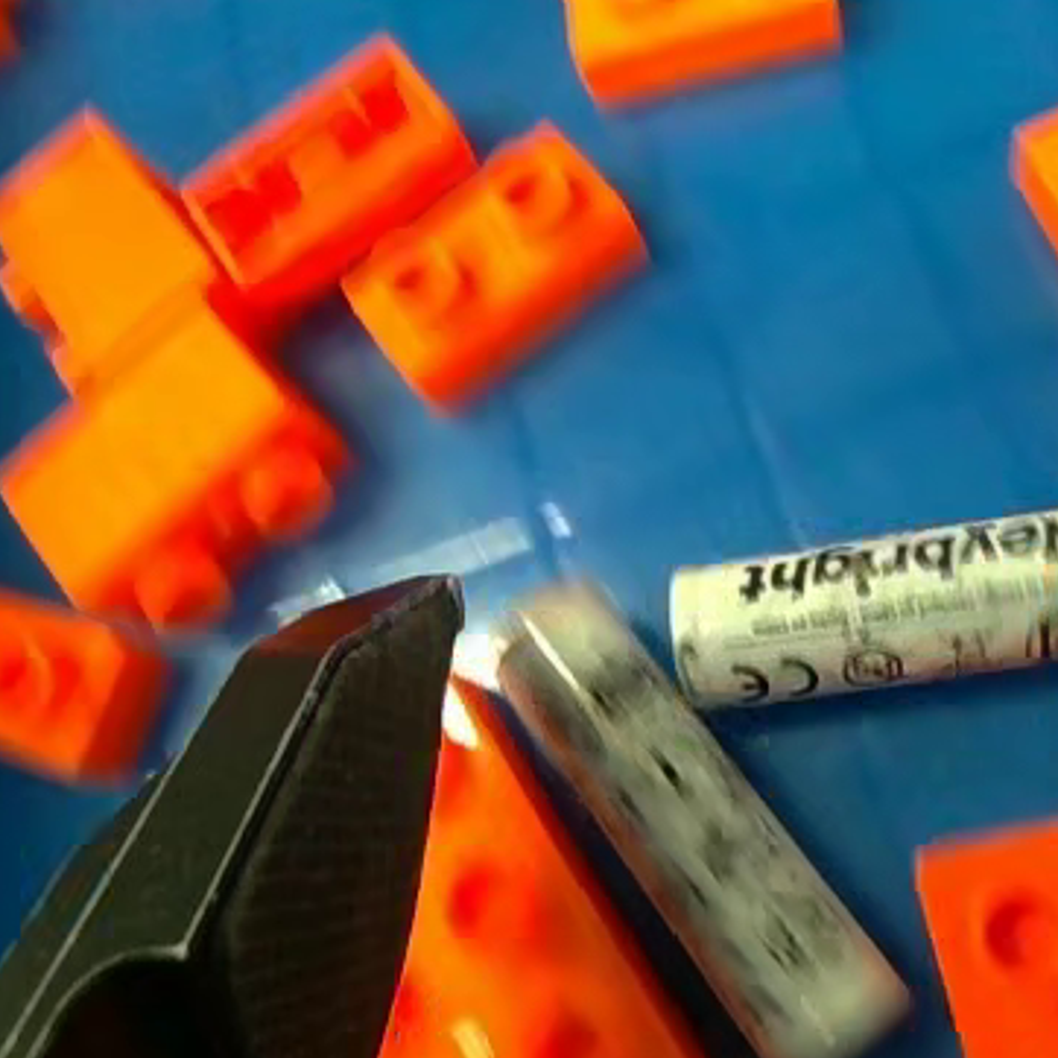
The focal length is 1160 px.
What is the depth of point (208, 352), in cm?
12.9
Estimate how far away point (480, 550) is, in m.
0.131
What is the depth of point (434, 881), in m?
0.110
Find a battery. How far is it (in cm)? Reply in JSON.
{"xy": [808, 986], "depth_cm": 9.9}
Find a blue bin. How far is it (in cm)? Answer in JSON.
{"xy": [854, 349], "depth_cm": 12.8}
